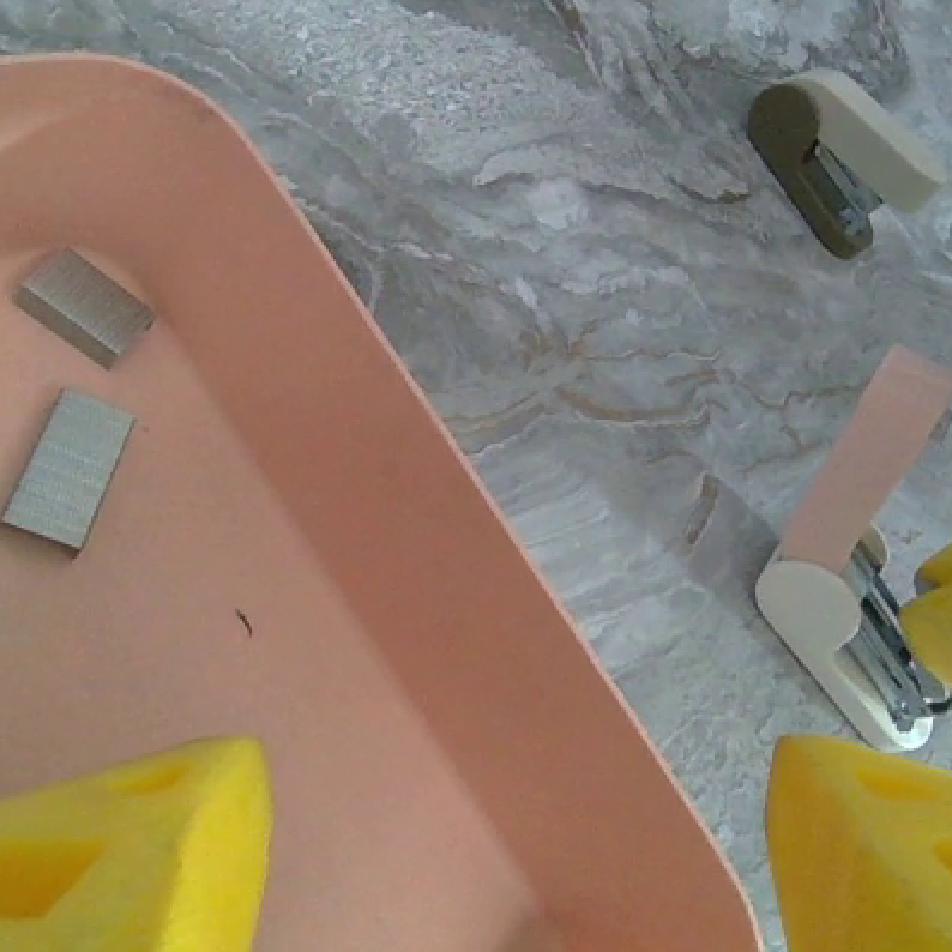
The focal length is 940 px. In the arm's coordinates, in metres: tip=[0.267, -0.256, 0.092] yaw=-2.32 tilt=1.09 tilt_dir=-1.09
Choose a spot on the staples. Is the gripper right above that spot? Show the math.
Staples: pixel (68, 468)
Going straight down, the gripper lands at: (258, 866)
Offset right in the image ≈ -0.043 m
Offset up in the image ≈ 0.055 m
Image right, in the arm's axes = (cos(yaw), sin(yaw)) = (cos(-2.32), sin(-2.32)) = (-0.681, -0.732)
Image up, in the arm's axes = (-sin(yaw), cos(yaw)) = (0.732, -0.681)
Move = offset right × image right + offset up × image up = -0.043 × (-0.681, -0.732) + 0.055 × (0.732, -0.681) = (0.070, -0.006) m
Target = tip + move = (0.267, -0.256) + (0.070, -0.006) = (0.337, -0.262) m
Distance to move = √(0.070² + (-0.006)²) = 0.070 m
Lined up (within 0.02 m)? 0.070 ≥ 0.02, so no
